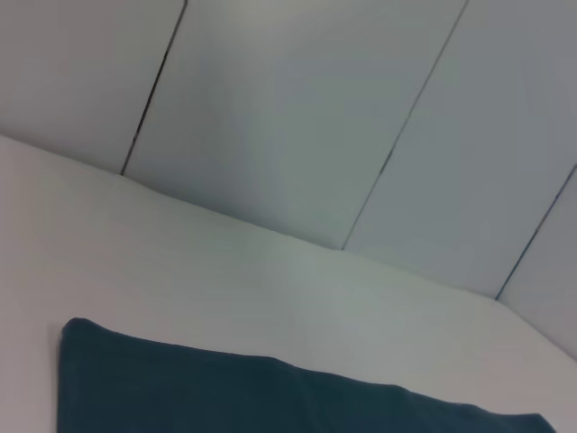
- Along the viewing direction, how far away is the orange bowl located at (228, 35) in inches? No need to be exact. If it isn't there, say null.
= null
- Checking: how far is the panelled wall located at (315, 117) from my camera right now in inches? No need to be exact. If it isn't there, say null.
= 33
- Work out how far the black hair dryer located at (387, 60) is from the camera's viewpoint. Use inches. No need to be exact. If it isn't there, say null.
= null
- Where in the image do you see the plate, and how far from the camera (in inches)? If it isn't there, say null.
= null
